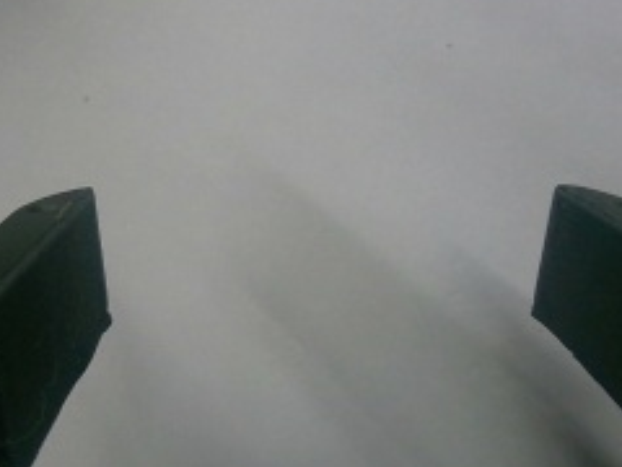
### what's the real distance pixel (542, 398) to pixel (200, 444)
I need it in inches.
~2.9 in.

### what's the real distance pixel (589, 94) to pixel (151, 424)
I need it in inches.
~5.1 in.

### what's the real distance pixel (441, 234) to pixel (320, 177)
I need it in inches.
~1.4 in.

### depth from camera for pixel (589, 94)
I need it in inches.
~5.4 in.

